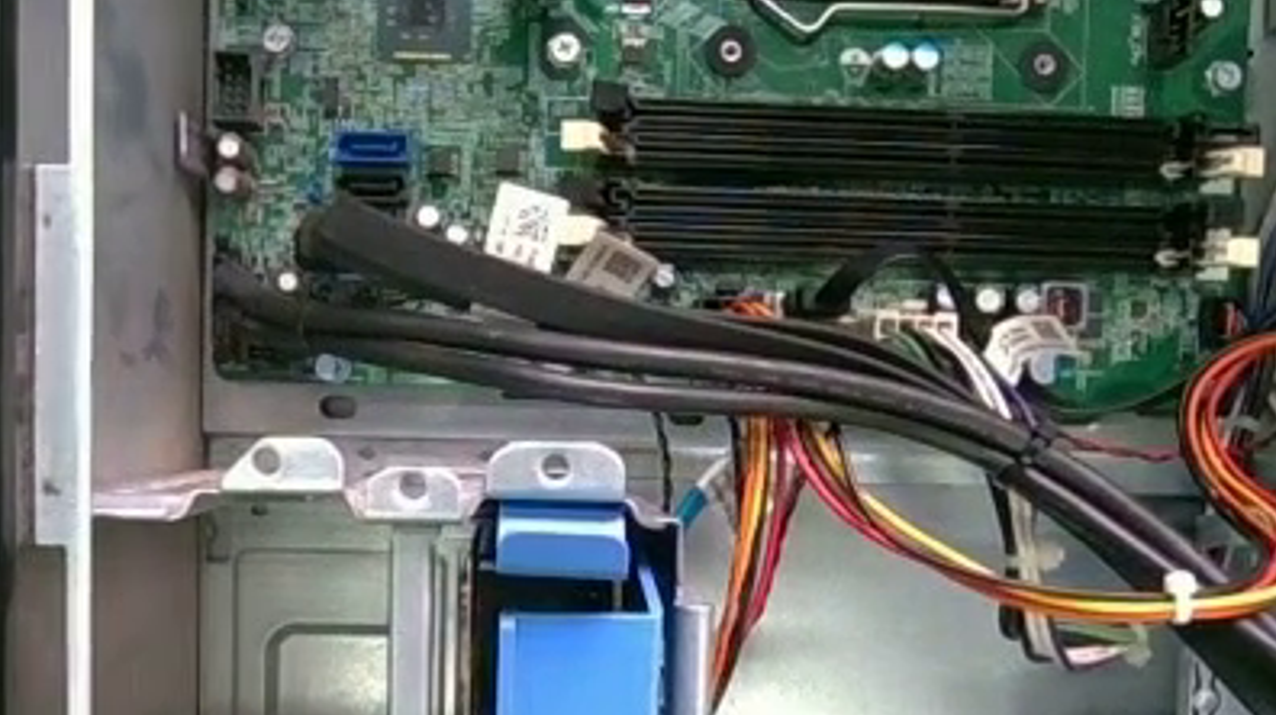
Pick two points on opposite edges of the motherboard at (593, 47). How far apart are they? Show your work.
Physical span: about 24.3 cm
Edges: (213, 40), (1244, 61)
Span in pixels = sqrt((1244 - 213)^2 + (61 - 40)^2) = 1031 px
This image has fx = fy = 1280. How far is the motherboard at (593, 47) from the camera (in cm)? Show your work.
Depth = focal length * physical span / span in pixels = 1280 * 24.3 / 1031 = 30.2 cm
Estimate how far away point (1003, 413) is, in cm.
25.0
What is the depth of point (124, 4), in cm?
23.1
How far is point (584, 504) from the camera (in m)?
0.16
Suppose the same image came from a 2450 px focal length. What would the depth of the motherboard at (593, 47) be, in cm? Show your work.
Depth = focal length * physical span / span in pixels = 2450 * 24.3 / 1031 = 57.7 cm
